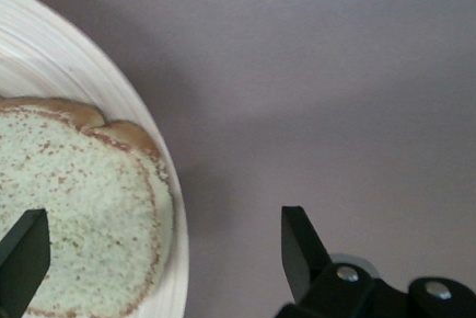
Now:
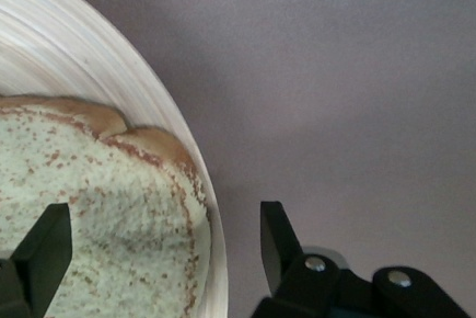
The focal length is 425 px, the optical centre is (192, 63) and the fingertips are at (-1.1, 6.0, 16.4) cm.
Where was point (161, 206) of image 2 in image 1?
[130, 183]
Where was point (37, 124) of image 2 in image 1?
[32, 120]
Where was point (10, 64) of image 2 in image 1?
[9, 72]
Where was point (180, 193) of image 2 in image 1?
[144, 173]
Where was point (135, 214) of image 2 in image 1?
[110, 190]
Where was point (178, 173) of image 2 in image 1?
[143, 157]
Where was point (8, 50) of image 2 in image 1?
[7, 61]
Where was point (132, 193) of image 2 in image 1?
[108, 173]
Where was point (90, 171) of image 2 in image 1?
[74, 157]
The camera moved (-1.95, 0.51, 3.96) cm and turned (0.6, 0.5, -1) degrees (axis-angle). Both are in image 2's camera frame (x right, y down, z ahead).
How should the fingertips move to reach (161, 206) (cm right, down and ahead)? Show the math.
Same point in image 1: (130, 183)
Lens distortion: small
Without the rotation = (130, 183) rotated by (-0.6, -0.5, 1) degrees = (124, 187)
Shift in x = 124 − 161 = -37 px
Pixels from centre = 124 − 192 = -68 px
Depth = (focal length × move right − pixels from centre × move ahead) ÷ shift = (425 × (-1.95) − (-68) × 3.96) ÷ (-37) = (-828.75 − (-269.28)) ÷ (-37) = -559.47 ÷ (-37) = 15.1 cm
Right of the camera = (x − centre x) × depth ÷ focal length = (161 − 192) × 15.1 ÷ 425 = -1.1 cm
Down from the camera = (y − centre y) × depth ÷ focal length = (206 − 63) × 15.1 ÷ 425 = 5.1 cm
Offset = (right, down, depth) − fingertips = (-1.1, 5.1, 15.1) − (-1.1, 6.0, 16.4) = (0.0, -0.9, -1.3) cm
Between the fingers? maybe
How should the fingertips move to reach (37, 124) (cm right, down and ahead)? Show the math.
Same point in image 1: (32, 120)
Lens distortion: small, but the point shifts too little to triangulate reliably
Estimated depth ≈ 15.5 cm
Right of the camera = (x − centre x) × depth ÷ focal length = (37 − 192) × 15.5 ÷ 425 = -5.7 cm
Down from the camera = (y − centre y) × depth ÷ focal length = (124 − 63) × 15.5 ÷ 425 = 2.2 cm
Offset = (right, down, depth) − fingertips = (-5.7, 2.2, 15.5) − (-1.1, 6.0, 16.4) = (-4.6, -3.8, -0.9) cm
Between the fingers? no
